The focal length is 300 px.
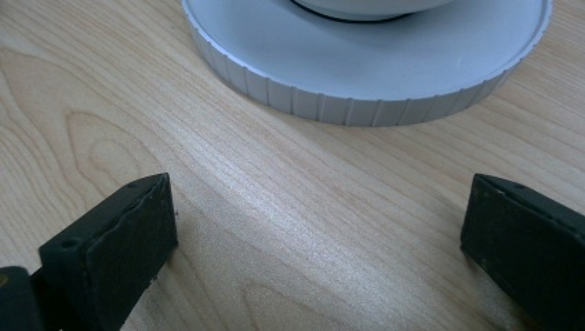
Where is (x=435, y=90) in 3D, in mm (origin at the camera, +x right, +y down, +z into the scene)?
(50, -26, 105)

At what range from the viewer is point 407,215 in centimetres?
9.8

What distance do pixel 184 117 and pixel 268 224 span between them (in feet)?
0.179

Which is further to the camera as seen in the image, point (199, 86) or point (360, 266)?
point (199, 86)

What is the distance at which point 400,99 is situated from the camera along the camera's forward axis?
102 mm

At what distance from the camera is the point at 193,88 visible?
0.123 meters

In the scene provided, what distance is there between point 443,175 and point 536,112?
5.1 cm

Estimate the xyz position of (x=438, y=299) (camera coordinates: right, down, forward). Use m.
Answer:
(0.042, 0.039, 0.086)

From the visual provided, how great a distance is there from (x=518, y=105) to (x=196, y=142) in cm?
12.6

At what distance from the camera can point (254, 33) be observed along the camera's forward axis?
119 millimetres

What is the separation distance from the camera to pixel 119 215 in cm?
6.4

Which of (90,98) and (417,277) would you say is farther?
(90,98)

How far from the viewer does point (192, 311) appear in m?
0.086

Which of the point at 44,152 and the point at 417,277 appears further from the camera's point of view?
the point at 44,152

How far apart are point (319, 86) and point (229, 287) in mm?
73

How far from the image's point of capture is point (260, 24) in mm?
122

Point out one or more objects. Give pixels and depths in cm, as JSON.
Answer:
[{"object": "large lobe", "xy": [331, 104], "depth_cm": 10.6}]

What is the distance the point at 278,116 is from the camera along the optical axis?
0.383 feet
